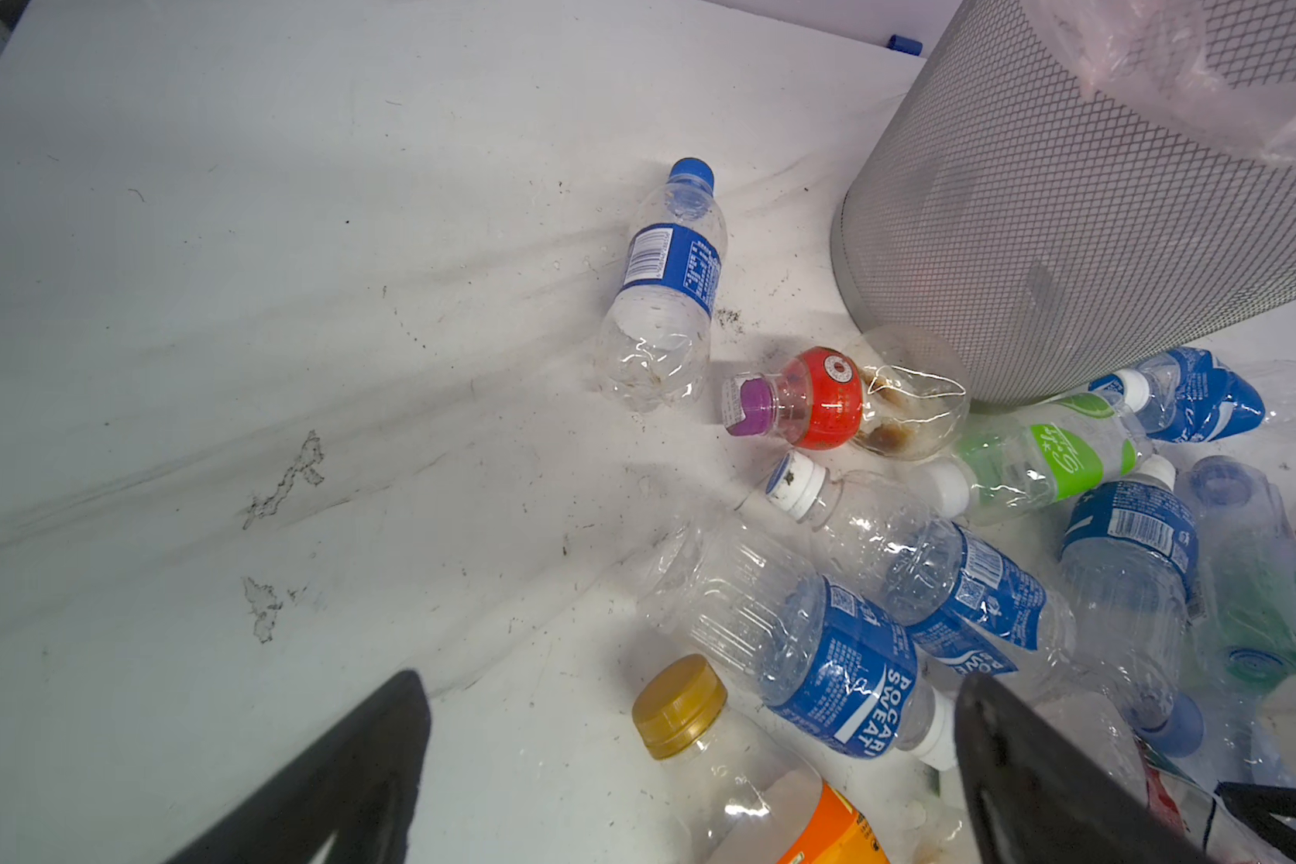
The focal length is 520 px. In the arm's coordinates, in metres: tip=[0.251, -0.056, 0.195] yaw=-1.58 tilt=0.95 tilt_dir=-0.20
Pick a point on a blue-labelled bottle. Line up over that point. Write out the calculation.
Blue-labelled bottle: pixel (840, 673)
Spot straight below the gripper: (597, 692)
Offset right in the image ≈ 0.100 m
Offset up in the image ≈ 0.007 m
Image right, in the arm's axes = (cos(yaw), sin(yaw)) = (cos(-1.58), sin(-1.58)) = (-0.009, -1.000)
Image up, in the arm's axes = (-sin(yaw), cos(yaw)) = (1.000, -0.009)
Move = offset right · image right + offset up · image up = 0.100 · (-0.009, -1.000) + 0.007 · (1.000, -0.009) = (0.006, -0.100) m
Target = tip + move = (0.251, -0.056) + (0.006, -0.100) = (0.257, -0.156) m
Length of the move = √(0.006² + (-0.100)²) = 0.100 m
Lined up before moving (within 0.02 m)? 0.100 ≥ 0.02, so no
